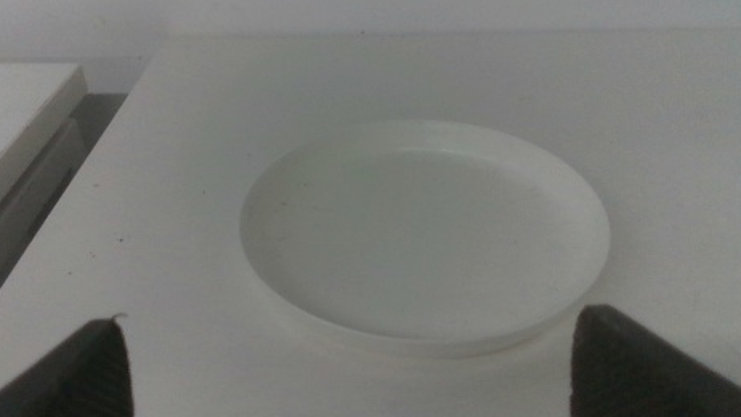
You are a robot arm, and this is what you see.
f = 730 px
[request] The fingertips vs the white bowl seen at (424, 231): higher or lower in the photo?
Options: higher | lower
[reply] lower
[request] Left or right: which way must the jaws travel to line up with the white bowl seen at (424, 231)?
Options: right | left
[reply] right
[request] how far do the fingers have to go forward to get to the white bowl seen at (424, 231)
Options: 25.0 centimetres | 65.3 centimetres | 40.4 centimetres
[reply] 25.0 centimetres
